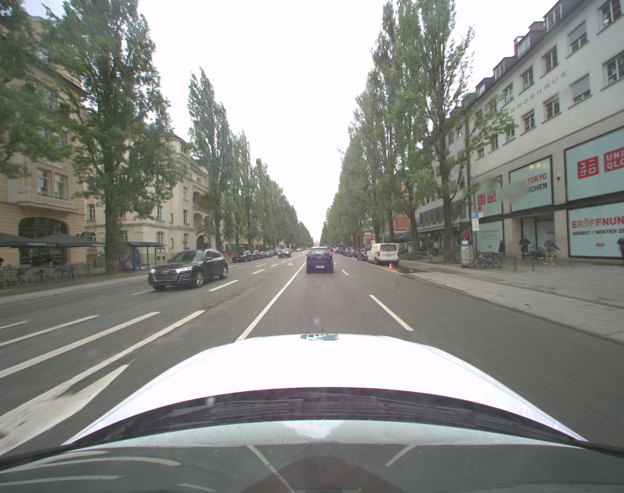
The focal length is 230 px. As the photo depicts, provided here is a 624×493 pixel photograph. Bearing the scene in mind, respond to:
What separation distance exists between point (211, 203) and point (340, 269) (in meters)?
31.6

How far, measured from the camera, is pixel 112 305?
707 cm

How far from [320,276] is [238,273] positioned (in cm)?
601

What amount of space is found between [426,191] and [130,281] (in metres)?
19.6

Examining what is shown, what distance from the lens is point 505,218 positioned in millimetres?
21410

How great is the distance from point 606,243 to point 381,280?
14815 mm

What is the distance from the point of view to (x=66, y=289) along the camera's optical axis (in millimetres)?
10536

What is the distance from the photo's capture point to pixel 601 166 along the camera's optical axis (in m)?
14.1

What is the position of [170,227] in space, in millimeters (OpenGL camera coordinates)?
(-23120, 2724, -36888)

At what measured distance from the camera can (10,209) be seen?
58.8ft

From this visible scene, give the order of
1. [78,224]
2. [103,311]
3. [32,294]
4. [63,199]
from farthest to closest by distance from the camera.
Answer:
[78,224] → [63,199] → [32,294] → [103,311]

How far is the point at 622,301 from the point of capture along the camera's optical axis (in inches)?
223

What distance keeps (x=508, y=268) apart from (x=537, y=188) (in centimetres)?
987

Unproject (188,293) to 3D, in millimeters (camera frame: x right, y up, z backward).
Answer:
(-4643, -1733, -8467)

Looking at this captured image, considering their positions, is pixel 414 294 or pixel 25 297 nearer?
pixel 414 294

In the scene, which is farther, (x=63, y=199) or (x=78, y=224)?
(x=78, y=224)

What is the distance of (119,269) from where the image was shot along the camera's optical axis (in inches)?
730

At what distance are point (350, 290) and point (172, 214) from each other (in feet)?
125

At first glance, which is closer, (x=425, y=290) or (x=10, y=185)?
(x=425, y=290)

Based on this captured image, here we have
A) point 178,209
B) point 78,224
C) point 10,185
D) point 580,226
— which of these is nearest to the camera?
point 580,226

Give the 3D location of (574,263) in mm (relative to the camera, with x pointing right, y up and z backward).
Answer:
(15411, -1075, -13936)

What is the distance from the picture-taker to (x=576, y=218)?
51.1 feet

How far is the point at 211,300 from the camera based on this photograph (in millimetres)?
6936
